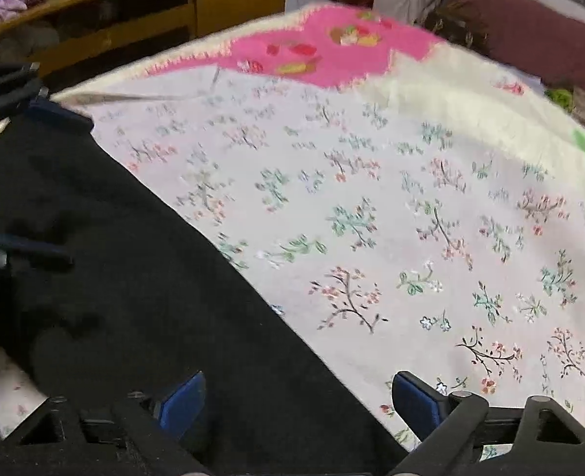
- is the spot at (x=374, y=109) nearer to camera compared to the spot at (x=26, y=307)
- nope
- Which is farther out, the spot at (x=325, y=174) or the spot at (x=272, y=358)?
- the spot at (x=325, y=174)
- Estimate the extra distance from the camera to the spot at (x=375, y=4) compared with the spot at (x=373, y=413). Measure in m.
- 1.296 m
